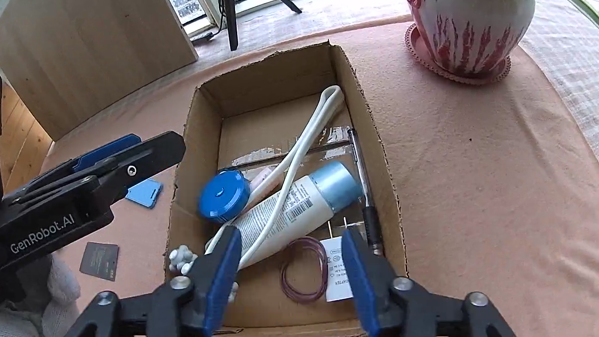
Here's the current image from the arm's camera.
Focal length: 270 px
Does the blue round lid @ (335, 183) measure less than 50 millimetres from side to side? yes
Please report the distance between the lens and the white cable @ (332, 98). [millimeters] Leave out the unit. 271
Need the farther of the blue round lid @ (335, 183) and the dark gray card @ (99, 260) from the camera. dark gray card
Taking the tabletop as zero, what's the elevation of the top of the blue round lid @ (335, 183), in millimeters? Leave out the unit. 35
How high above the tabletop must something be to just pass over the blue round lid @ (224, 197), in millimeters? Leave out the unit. 38
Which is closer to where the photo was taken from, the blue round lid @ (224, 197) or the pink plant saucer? blue round lid
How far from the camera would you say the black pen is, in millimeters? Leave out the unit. 202
